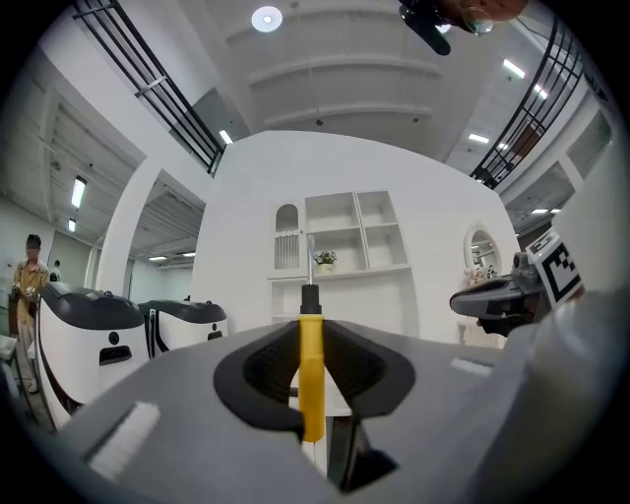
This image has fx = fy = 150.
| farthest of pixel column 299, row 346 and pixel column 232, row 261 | pixel column 232, row 261 |
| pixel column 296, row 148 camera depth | 1.78 m |
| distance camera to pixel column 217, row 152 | 2.20 m |
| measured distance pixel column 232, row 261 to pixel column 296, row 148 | 1.65 m |
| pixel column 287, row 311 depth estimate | 1.17 m |
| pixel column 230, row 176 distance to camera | 1.88 m |
